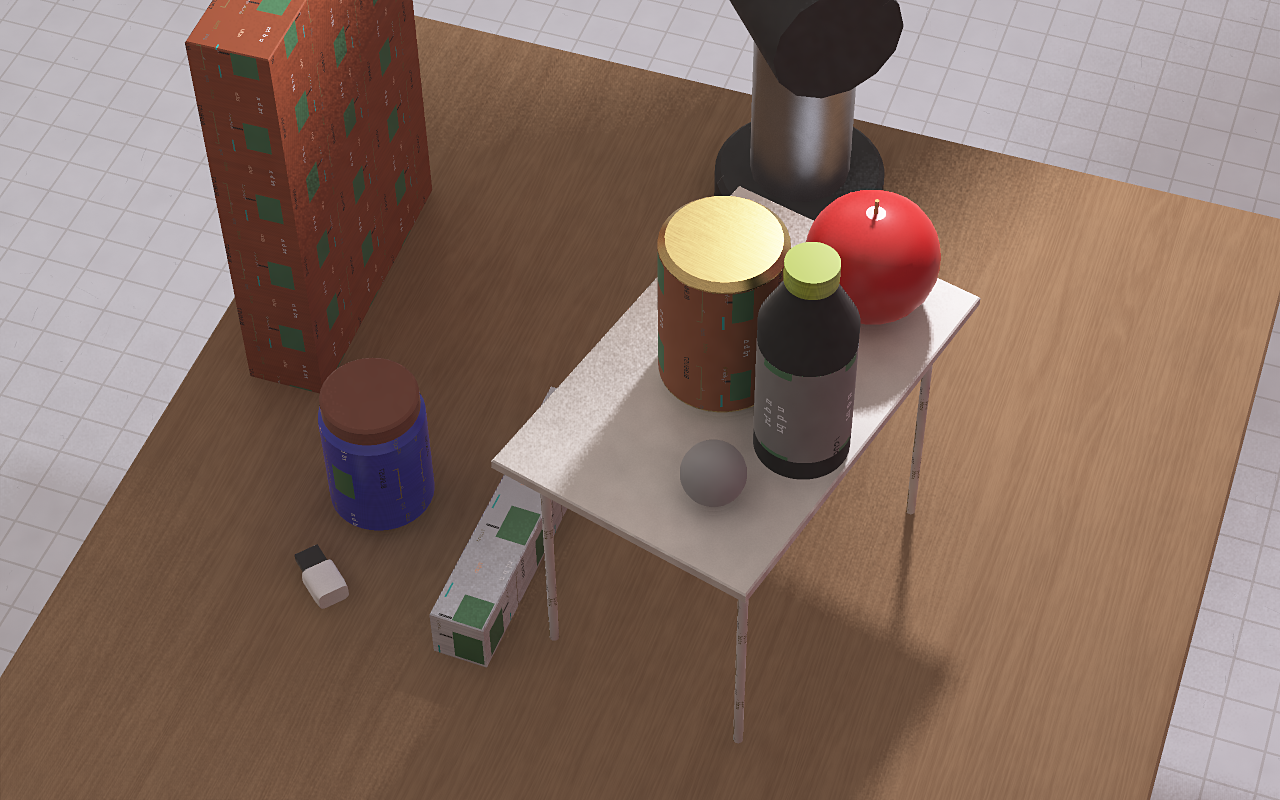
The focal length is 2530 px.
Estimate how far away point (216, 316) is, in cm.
281.9
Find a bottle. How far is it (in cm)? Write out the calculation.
Pixel: (806, 367)
Endpoints: (756, 356), (856, 364)
Size in pixels = √((856 − 756)² + (364 − 356)²) = 100 px
Physical size ≈ 5.4 cm
Depth = focal length × physical size ÷ size in pixels = 2530 × 5.4 ÷ 100 = 136.6 cm
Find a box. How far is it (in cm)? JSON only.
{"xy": [310, 166], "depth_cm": 160.0}
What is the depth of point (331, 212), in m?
1.657
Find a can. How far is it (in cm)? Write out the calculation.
Pixel: (715, 297)
Endpoints: (686, 403), (735, 197)
Size in pixels = √((735 − 686)² + (403 − 197)²) = 212 px
Physical size ≈ 12.5 cm
Depth = focal length × physical size ÷ size in pixels = 2530 × 12.5 ÷ 212 = 149.2 cm
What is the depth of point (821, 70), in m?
1.675
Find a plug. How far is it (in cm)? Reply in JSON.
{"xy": [321, 577], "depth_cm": 161.1}
